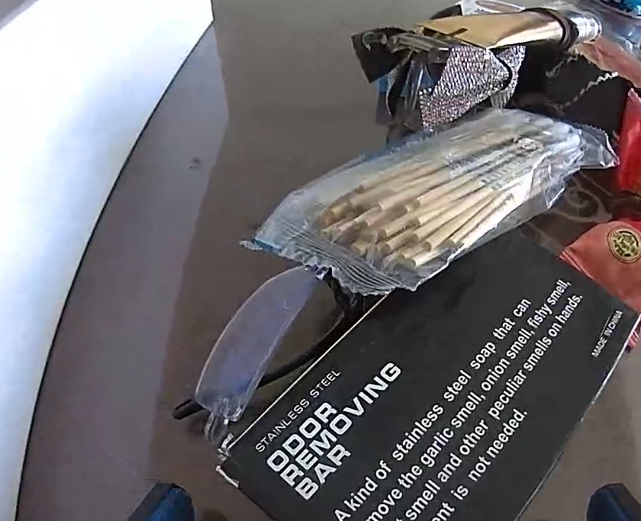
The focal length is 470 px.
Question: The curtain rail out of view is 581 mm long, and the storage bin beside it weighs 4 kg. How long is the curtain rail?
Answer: 581 mm

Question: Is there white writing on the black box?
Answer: Yes, the black box has white writing on it.

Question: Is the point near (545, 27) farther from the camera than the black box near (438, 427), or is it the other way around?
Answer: The point near (545, 27).

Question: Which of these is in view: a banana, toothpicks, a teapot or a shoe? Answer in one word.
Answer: Toothpicks

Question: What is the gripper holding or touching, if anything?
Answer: Nothing that can be seen

